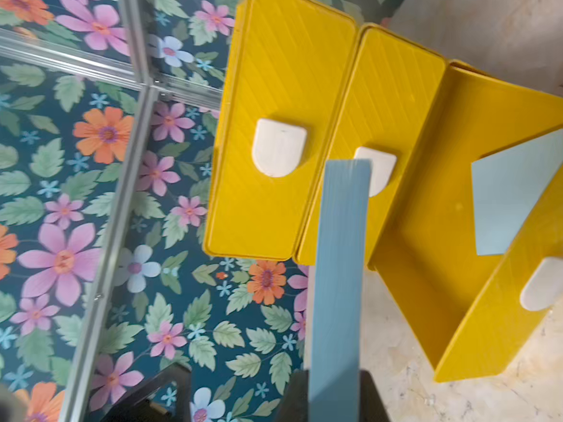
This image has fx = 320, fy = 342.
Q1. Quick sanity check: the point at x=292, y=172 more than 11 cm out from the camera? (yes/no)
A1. yes

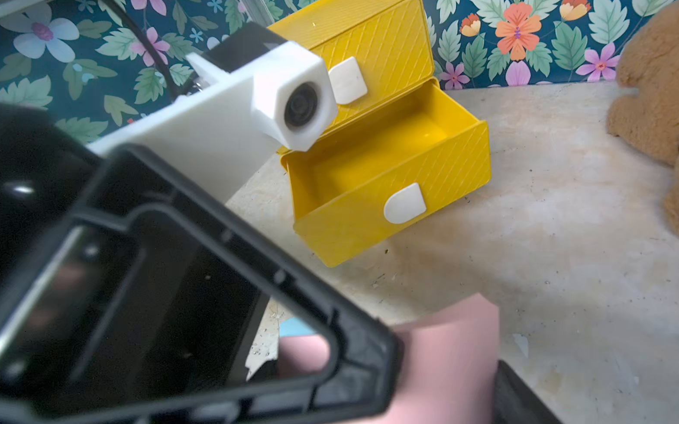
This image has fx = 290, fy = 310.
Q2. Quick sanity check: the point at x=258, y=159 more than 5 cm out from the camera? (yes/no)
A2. yes

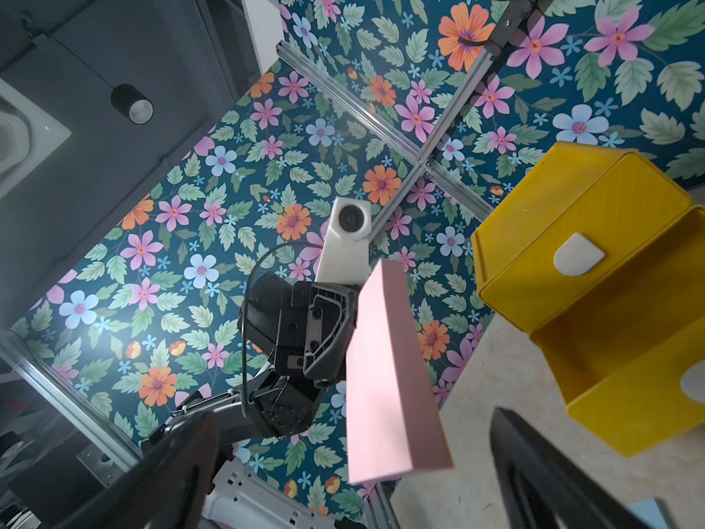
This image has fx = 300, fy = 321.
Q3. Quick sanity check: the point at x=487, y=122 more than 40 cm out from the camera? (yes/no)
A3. yes

